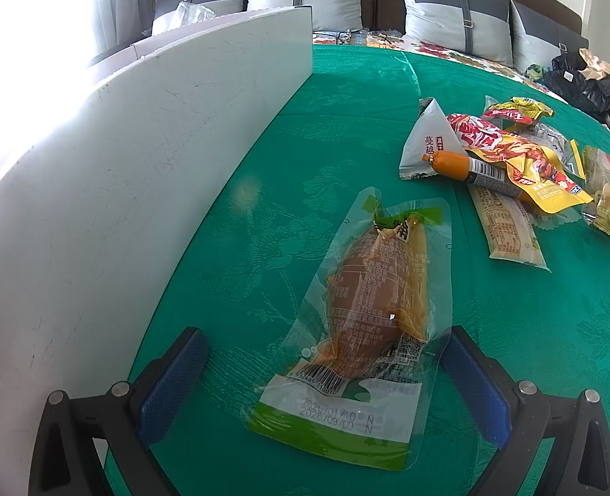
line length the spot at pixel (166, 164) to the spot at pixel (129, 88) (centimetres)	4
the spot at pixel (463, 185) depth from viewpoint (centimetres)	17
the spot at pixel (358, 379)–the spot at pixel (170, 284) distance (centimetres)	10
